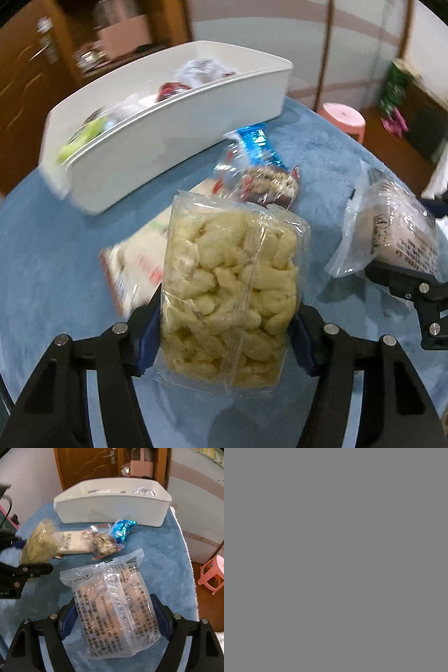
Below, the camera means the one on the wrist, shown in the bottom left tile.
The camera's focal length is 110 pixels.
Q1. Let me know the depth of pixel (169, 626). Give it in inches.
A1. Approx. 2.3 inches

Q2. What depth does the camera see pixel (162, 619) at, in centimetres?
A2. Approx. 6.9 centimetres

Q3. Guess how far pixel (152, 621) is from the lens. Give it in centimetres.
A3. Approx. 8.0 centimetres

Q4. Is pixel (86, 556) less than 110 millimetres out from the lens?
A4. No

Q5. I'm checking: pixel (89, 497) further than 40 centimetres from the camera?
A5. No

